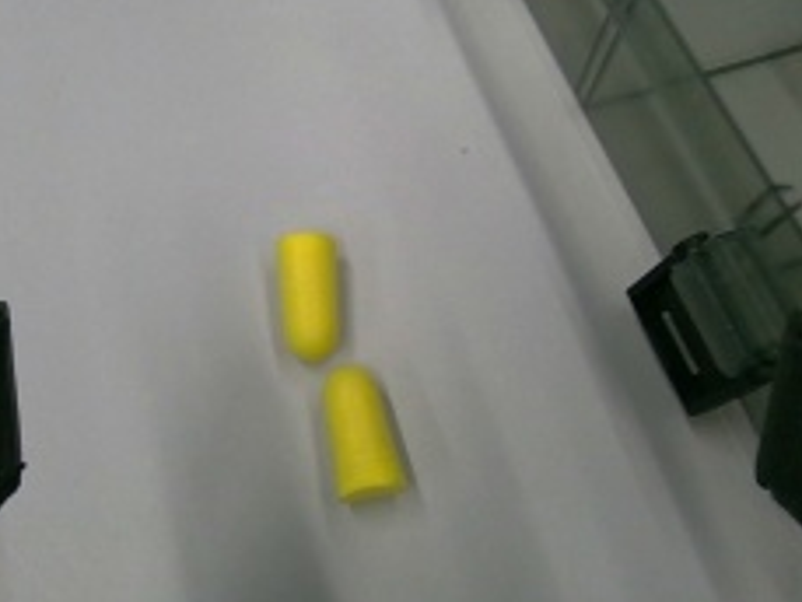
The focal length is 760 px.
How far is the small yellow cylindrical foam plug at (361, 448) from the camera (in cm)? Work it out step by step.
Real span ≈ 2.4 cm
Edge pixels: (338, 368), (375, 496)
Span in pixels = √((375 - 338)² + (496 - 368)²) = 133 px
Depth = focal length × real span / span in pixels = 760 × 2.4 / 133 = 13.7 cm
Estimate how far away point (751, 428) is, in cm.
14.4
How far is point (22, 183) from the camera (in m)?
0.17
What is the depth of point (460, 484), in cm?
14.2
